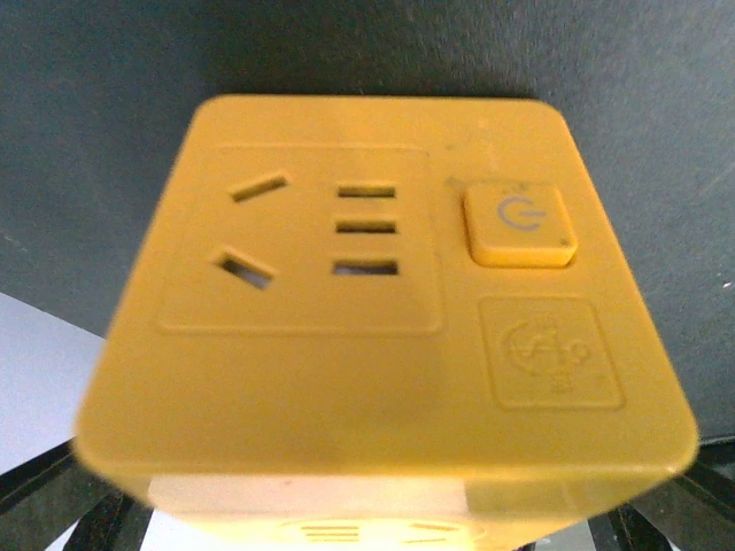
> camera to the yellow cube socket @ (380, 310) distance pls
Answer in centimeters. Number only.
5
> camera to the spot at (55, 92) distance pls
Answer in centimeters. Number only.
8
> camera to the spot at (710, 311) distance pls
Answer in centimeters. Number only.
14
